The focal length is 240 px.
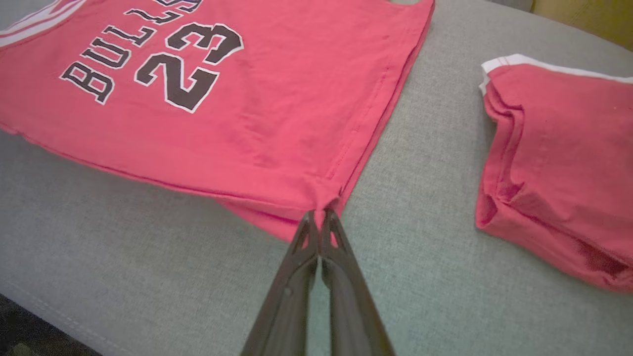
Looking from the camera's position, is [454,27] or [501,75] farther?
[454,27]

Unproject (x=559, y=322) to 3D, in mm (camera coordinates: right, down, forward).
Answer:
(160, 82, 152)

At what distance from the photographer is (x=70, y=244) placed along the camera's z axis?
0.582ft

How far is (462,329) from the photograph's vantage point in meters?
0.153

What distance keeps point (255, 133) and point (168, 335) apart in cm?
15.5

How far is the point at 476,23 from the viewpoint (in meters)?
0.260

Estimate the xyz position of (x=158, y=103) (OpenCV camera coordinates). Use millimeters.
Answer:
(-135, -80, 203)

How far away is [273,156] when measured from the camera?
7.15 inches

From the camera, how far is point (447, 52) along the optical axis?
0.232 metres

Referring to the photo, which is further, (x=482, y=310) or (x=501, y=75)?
(x=501, y=75)

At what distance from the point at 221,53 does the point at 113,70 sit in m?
0.103

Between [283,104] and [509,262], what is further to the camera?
[283,104]

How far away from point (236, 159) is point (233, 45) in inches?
4.95

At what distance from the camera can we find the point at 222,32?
0.763ft

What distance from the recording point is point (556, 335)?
5.89 inches

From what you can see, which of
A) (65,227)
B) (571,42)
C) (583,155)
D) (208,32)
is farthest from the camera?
(571,42)

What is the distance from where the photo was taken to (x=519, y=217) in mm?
152

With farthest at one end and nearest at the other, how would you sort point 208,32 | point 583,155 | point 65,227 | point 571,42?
point 571,42, point 208,32, point 65,227, point 583,155

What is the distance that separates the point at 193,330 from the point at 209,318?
0.54 inches

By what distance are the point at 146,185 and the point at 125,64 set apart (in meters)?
0.132

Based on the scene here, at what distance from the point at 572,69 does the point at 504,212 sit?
0.494ft

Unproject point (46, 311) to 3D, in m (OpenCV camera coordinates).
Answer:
(-0.202, 0.085, 0.169)

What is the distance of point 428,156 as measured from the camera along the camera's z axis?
0.189 metres
